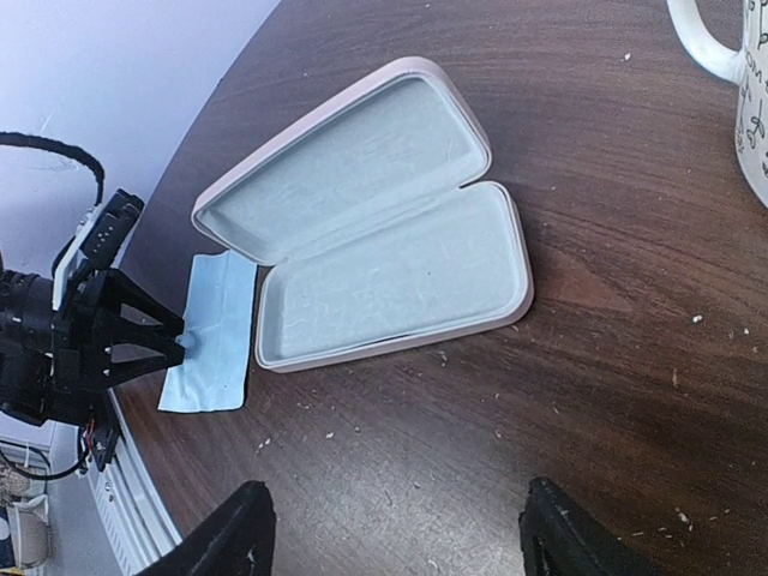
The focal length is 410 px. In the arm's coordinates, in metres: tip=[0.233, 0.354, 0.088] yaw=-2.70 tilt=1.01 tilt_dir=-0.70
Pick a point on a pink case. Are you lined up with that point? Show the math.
Pink case: pixel (393, 252)
Where the gripper would land if lowered vertically: (499, 487)
Error right in the picture ≈ -0.043 m
Error up in the picture ≈ 0.121 m
Picture right, in the arm's axes = (cos(yaw), sin(yaw)) = (cos(-2.70), sin(-2.70)) = (-0.904, -0.427)
Picture up, in the arm's axes = (-sin(yaw), cos(yaw)) = (0.427, -0.904)
Move = error right · picture right + error up · picture up = -0.043 · (-0.904, -0.427) + 0.121 · (0.427, -0.904) = (0.091, -0.091) m
New position = tip + move = (0.233, 0.354) + (0.091, -0.091) = (0.324, 0.263) m
Length of the move = √(0.091² + (-0.091)²) = 0.129 m
Lined up (within 0.02 m)? 0.129 ≥ 0.02, so no
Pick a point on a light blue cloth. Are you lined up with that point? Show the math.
Light blue cloth: pixel (209, 383)
Where the gripper would land if lowered vertically: (499, 487)
Error right in the picture ≈ -0.212 m
Error up in the picture ≈ 0.069 m
Picture right, in the arm's axes = (cos(yaw), sin(yaw)) = (cos(-2.70), sin(-2.70)) = (-0.904, -0.427)
Picture up, in the arm's axes = (-sin(yaw), cos(yaw)) = (0.427, -0.904)
Move = error right · picture right + error up · picture up = -0.212 · (-0.904, -0.427) + 0.069 · (0.427, -0.904) = (0.221, 0.028) m
New position = tip + move = (0.233, 0.354) + (0.221, 0.028) = (0.454, 0.382) m
Length of the move = √(0.221² + 0.028²) = 0.223 m
Lined up (within 0.02 m)? 0.223 ≥ 0.02, so no
